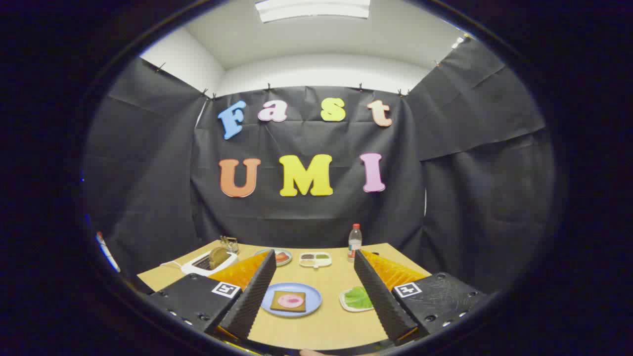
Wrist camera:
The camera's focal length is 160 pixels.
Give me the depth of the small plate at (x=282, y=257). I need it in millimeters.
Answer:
685
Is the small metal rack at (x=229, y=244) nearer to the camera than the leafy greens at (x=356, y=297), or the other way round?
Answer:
leafy greens
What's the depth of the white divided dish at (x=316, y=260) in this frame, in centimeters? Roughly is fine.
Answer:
69
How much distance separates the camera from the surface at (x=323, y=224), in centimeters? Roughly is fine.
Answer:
102
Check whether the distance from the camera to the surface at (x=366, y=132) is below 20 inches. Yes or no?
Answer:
no
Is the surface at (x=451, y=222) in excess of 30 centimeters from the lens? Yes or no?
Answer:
yes
